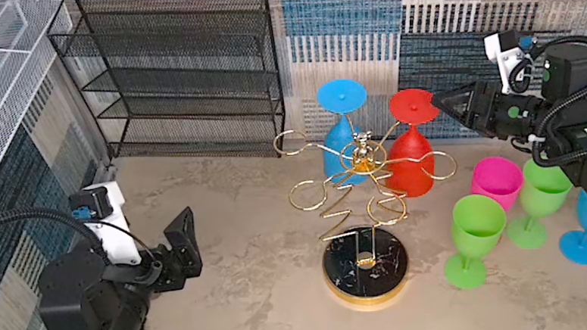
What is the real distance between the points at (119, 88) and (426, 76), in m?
0.602
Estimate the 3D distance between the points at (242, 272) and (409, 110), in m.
0.427
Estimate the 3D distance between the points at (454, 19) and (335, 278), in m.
0.516
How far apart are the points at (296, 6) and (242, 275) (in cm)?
49.0
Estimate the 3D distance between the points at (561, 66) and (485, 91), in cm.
10.5
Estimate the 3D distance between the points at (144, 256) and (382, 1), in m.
0.638
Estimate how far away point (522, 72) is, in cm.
78.8
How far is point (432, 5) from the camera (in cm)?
102.4
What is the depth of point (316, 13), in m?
1.032
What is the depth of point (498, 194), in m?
0.928
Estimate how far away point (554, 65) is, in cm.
70.2
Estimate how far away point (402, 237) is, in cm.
107.5
